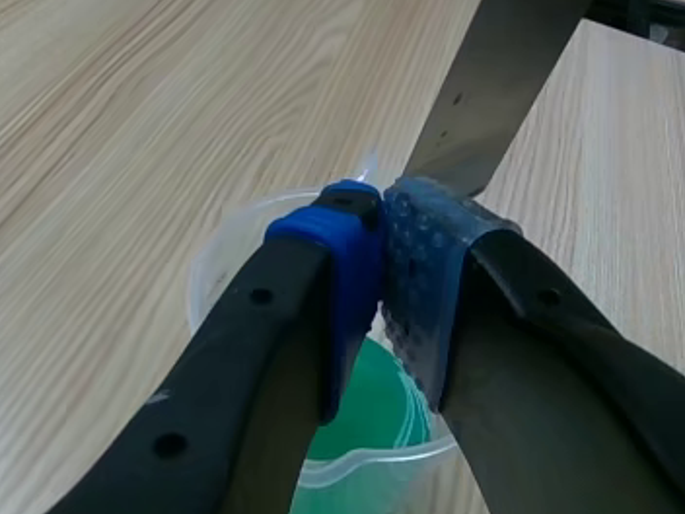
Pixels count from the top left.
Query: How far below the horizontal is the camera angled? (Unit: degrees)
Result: about 48 degrees
